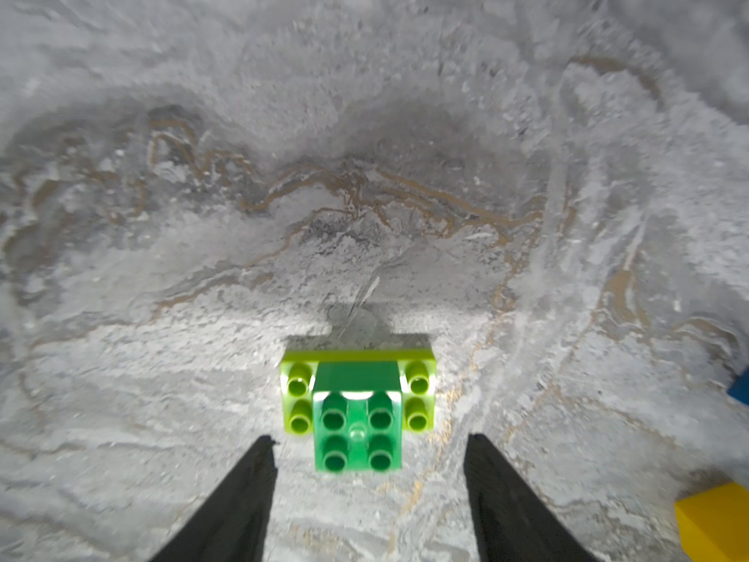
Hand frame: the yellow brick at pixel 730,529's up/down offset from the tool axis? [cm] Number only. Positive means down. -> +7.3
The yellow brick at pixel 730,529 — left of the gripper or not? -> No.
Ignoring left-right and up-down, how far ahead of the fingers along the approach axis is the yellow brick at pixel 730,529? [cm] Number only. -> 1.9
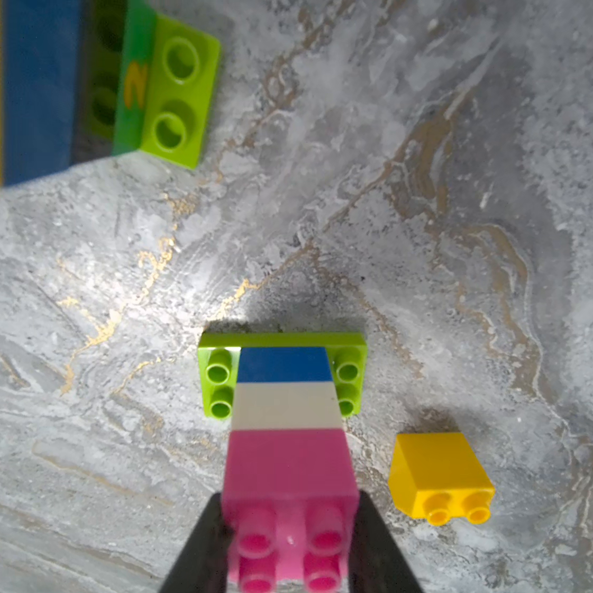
Hand frame: the pink brick at pixel 292,494's up/down offset from the tool axis? [cm] Number only. Positive means down. -> -2.0
The small yellow plastic lego brick at pixel 440,483 — left of the gripper or not? -> No.
Ignoring left-right and up-down, how far ahead of the fingers along the approach axis is the small yellow plastic lego brick at pixel 440,483? [cm] Number only. -> 3.5
